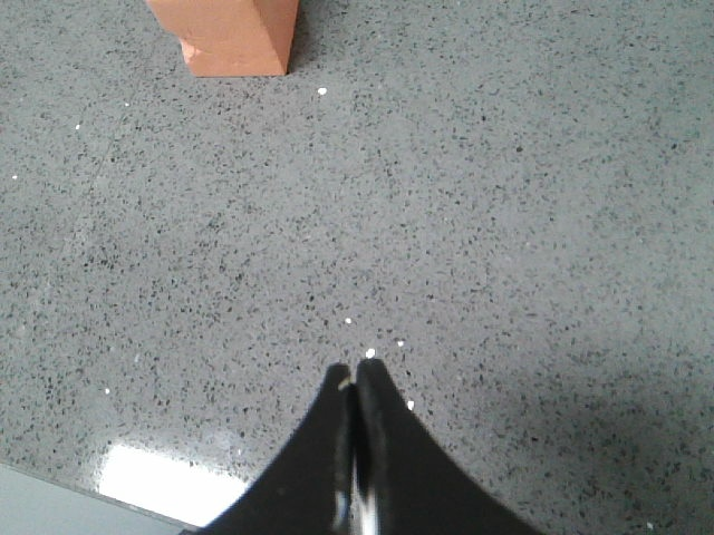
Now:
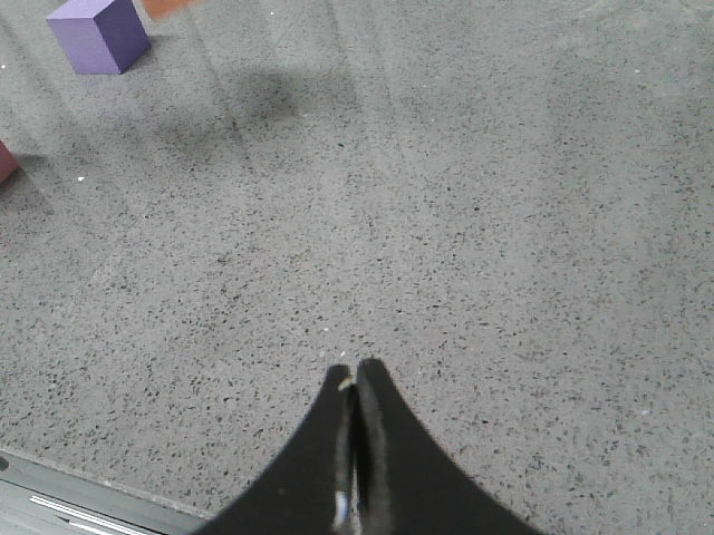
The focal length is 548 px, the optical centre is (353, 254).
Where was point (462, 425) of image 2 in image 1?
[509, 443]
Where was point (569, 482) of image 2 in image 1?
[626, 510]
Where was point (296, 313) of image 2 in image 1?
[311, 299]
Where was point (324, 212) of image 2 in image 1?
[330, 154]
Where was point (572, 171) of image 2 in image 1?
[639, 90]
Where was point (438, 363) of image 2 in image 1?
[480, 367]
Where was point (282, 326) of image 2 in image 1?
[297, 316]
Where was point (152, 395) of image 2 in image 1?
[163, 404]
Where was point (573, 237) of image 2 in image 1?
[638, 193]
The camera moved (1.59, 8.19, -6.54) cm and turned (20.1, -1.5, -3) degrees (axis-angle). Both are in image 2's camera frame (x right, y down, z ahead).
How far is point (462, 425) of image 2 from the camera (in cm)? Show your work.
Same point in image 1: (509, 443)
Lens distortion: small
Without the rotation = (509, 443) rotated by (-20.1, 1.5, 3) degrees = (543, 714)
Shift in y = 714 − 425 = 289 px
Pixels from centre = 714 − 254 = 460 px
Depth = (focal length × move down − pixels from centre × move ahead) / shift = (548 × 8.19 − 460 × (-6.54)) / 289 = (4488.12 − (-3008.4)) / 289 = 7496.52 / 289 = 25.9 cm
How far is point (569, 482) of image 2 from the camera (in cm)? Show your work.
Same point in image 1: (626, 510)
Lens distortion: small
Without the rotation = (626, 510) rotated by (-20.1, 1.5, 3) degrees = (704, 834)
Shift in y = 834 − 482 = 352 px
Pixels from centre = 834 − 254 = 580 px
Depth = (focal length × move down − pixels from centre × move ahead) / shift = (548 × 8.19 − 580 × (-6.54)) / 352 = (4488.12 − (-3793.2)) / 352 = 8281.32 / 352 = 23.5 cm
